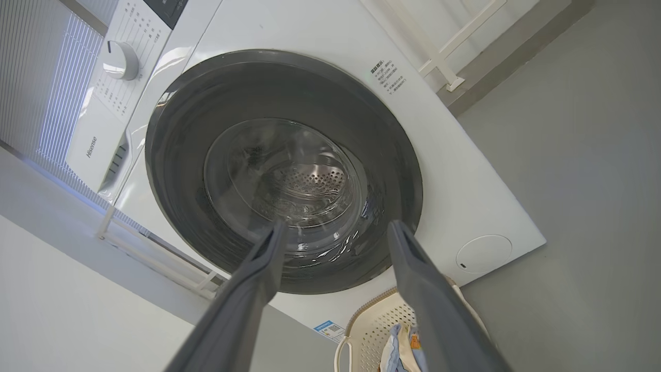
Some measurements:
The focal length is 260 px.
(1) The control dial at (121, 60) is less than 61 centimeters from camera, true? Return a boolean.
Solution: true
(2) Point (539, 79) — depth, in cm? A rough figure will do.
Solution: About 82 centimeters.
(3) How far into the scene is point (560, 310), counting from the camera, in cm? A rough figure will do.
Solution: Maybe 42 centimeters.
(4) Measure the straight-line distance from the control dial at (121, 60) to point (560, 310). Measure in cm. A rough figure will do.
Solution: I get 80 centimeters.
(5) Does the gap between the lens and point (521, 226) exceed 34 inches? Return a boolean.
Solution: false
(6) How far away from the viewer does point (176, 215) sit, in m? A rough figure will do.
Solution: Roughly 0.48 meters.
